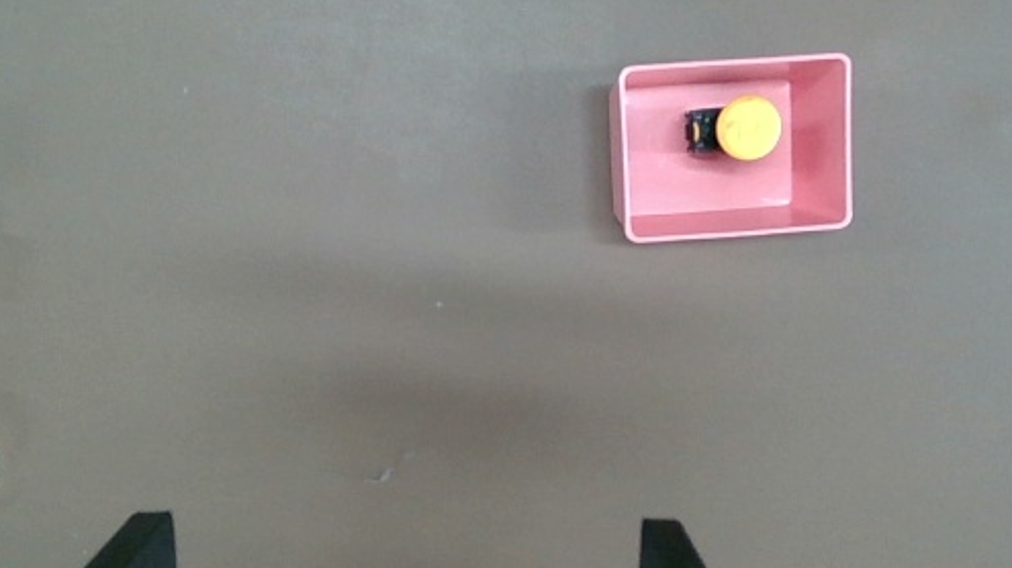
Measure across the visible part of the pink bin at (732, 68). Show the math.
Actual span ≈ 15.0 cm
Opposite edges: (613, 156), (851, 142)
Span in pixels = √((851 - 613)² + (156 - 142)²) = 238 px
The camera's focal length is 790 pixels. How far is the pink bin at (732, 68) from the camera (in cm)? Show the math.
Depth = focal length × actual span / span in pixels = 790 × 15.0 / 238 = 49.8 cm
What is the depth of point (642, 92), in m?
0.550
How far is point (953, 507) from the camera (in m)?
0.596
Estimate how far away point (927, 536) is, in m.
0.599
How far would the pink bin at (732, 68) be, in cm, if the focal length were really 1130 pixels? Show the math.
Depth = focal length × actual span / span in pixels = 1130 × 15.0 / 238 = 71.2 cm
